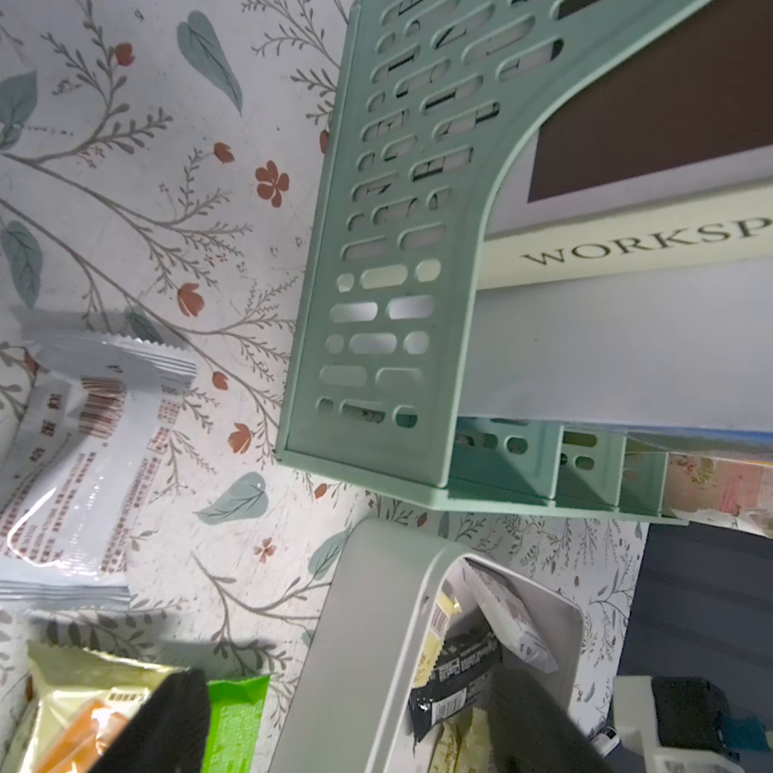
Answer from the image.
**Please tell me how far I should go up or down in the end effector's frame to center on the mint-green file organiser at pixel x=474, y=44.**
up: 11.7cm

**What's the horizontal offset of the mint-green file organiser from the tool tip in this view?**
right: 4.7cm

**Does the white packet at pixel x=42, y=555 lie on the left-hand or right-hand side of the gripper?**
left

